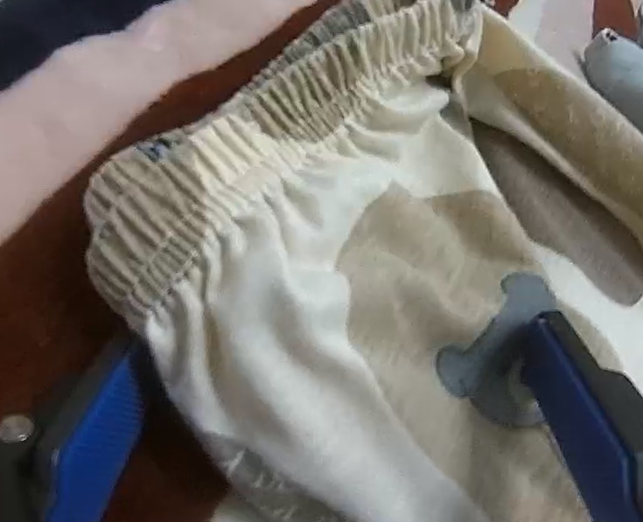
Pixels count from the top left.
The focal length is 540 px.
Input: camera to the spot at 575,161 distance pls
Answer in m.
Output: 0.164
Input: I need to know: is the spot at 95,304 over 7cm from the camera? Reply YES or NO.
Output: YES
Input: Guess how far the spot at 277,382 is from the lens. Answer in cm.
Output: 9.8
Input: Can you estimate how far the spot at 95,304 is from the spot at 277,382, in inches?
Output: 1.8
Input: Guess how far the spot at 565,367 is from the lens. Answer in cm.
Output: 9.6
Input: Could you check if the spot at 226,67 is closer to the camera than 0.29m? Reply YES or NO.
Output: YES
